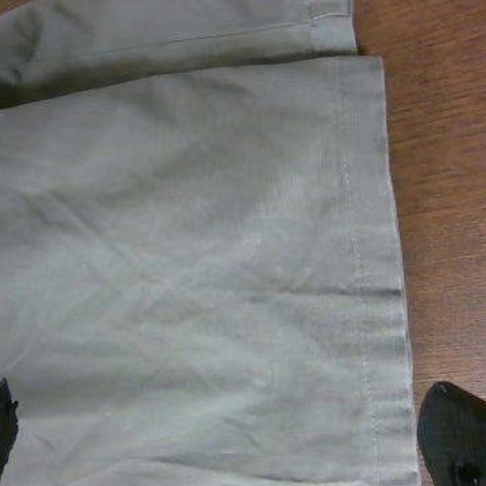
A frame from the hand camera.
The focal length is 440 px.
lateral delta fingertips to the grey-green garment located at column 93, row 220
Left by 70 millimetres.
Distance from the jaw tips to the grey-green garment along the approach axis?
About 154 millimetres.
